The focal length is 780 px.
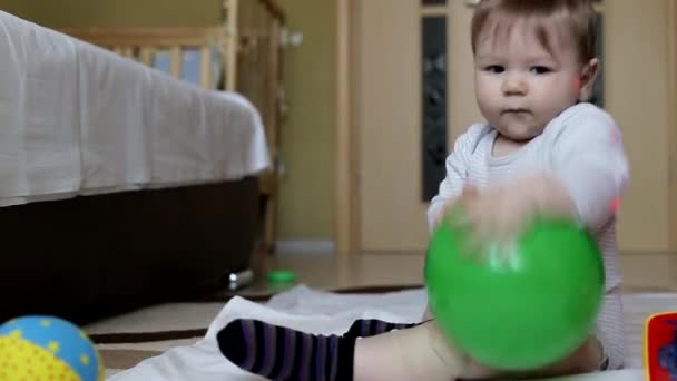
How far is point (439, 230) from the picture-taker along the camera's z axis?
0.64 meters

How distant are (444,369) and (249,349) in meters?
0.18

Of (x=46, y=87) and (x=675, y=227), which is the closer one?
(x=46, y=87)

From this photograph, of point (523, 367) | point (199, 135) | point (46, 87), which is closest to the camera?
point (523, 367)

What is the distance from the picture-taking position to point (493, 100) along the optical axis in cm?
82

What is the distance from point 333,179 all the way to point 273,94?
455 millimetres

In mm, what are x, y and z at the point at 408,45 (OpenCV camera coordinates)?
(282, -588, 3145)

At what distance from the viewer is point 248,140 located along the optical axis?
2189 millimetres

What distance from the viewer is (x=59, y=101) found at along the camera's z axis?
124cm

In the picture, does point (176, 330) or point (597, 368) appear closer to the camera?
point (597, 368)

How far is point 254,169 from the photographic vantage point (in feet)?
7.29

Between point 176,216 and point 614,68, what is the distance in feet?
6.64

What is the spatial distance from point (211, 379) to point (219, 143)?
3.73 ft

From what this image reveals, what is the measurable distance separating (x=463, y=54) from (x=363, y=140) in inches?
20.9

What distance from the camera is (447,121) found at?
3.08 metres

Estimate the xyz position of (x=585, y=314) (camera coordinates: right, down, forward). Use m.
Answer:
(0.19, 0.10, 0.60)

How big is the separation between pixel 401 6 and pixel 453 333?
8.80ft

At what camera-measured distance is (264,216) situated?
3.12 m

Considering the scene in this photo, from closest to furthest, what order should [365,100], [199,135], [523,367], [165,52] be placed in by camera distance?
[523,367] → [199,135] → [165,52] → [365,100]

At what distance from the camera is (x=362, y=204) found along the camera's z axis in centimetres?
319

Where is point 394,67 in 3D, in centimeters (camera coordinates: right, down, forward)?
(23, -50, 316)

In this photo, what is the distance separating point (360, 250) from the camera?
3.19 metres
